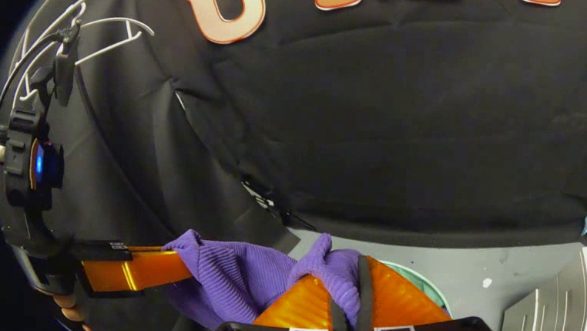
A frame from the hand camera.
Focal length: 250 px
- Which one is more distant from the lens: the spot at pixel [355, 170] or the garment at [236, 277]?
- the spot at pixel [355, 170]
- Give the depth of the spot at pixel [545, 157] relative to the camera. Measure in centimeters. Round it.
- 46 cm
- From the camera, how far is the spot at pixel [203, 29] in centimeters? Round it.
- 68 cm
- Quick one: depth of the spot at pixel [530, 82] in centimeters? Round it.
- 38 cm
